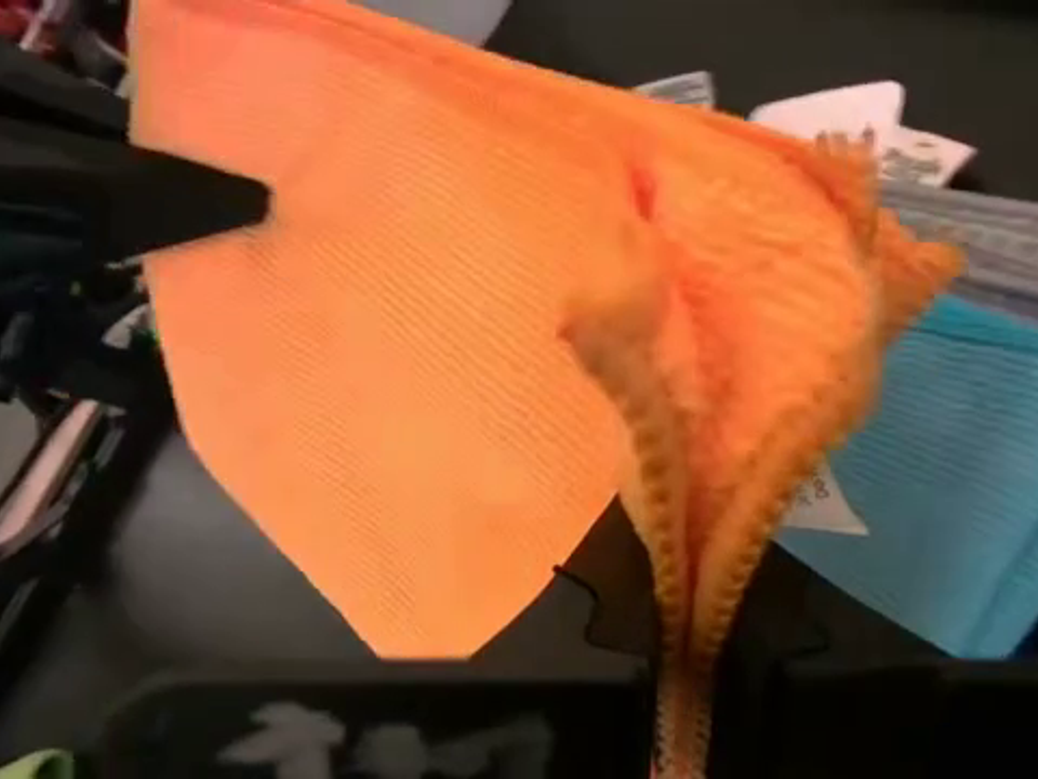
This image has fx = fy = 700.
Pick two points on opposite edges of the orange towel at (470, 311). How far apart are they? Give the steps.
Physical span ≈ 12.9 cm
Opposite edges: (342, 613), (569, 79)
Span in pixels = sqrt((569 - 342)^2 + (613 - 79)^2) = 580 px
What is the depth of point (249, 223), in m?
0.172
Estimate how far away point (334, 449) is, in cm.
16.8
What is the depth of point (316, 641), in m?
0.300
